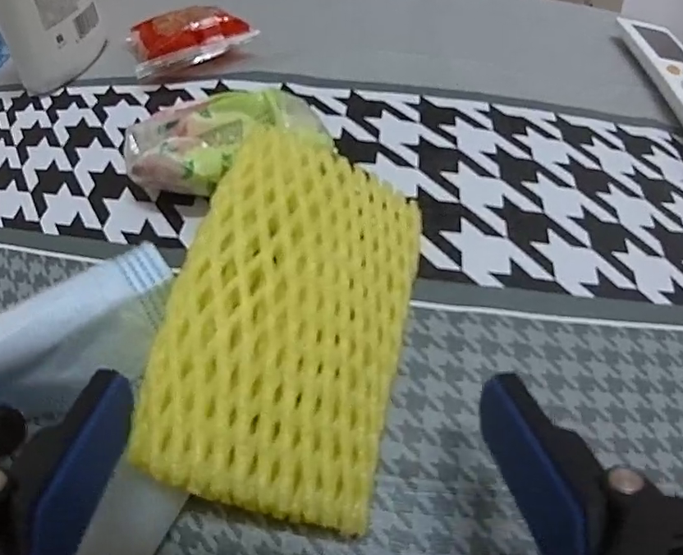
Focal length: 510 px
**I want to know how far point (x=345, y=105) is from the camera. No need to be exact. Reply in plain English.**
24cm or so.

**Report the depth value at point (x=144, y=267). No need to be exact. Reply in plain English.**
About 14cm.

**Could you estimate how much farther point (x=264, y=189) is from the camera than point (x=598, y=511)? No need to be exact. Reply in plain English.**
About 8cm further away.

**Length of the straight line joining point (x=598, y=511) and point (x=144, y=267)? No need to be exact. Reply in plain English.**
approx 13cm

**which of point (x=320, y=486) and point (x=488, y=295) does the camera see from farther away
Reply in plain English.**
Point (x=488, y=295) is the more distant one.

